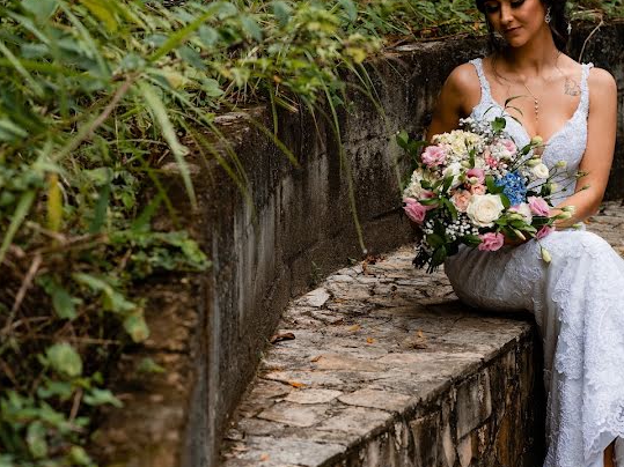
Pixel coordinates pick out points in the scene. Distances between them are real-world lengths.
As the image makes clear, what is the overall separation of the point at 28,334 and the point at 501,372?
1.88 m

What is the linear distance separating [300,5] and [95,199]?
936mm

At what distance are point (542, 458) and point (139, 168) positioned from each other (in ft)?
6.15

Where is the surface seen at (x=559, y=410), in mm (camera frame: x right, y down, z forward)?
(757, 543, 3967)

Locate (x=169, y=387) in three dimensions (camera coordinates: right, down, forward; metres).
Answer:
(-0.26, 0.28, 2.39)

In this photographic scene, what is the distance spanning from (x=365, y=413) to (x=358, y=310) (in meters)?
1.12

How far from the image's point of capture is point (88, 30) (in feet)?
9.89

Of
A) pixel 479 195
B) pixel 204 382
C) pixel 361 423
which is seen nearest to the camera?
pixel 204 382

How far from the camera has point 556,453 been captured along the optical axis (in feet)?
13.1

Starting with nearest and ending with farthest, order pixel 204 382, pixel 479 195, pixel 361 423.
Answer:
pixel 204 382, pixel 361 423, pixel 479 195

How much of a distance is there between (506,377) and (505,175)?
0.62 meters

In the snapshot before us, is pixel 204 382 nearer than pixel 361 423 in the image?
Yes

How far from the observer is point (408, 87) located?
511 cm

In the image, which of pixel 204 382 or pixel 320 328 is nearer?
pixel 204 382

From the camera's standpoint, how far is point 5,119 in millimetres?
2420

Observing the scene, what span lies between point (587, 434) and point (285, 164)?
4.09 ft

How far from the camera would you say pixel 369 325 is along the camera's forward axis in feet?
13.6

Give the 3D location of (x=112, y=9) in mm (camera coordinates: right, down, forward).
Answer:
(-417, -470, 2767)

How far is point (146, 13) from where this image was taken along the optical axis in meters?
3.63

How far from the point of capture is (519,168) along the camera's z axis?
4.01m

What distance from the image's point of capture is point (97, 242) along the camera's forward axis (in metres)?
2.52

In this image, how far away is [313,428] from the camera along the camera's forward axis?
3113 millimetres

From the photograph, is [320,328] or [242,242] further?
[320,328]
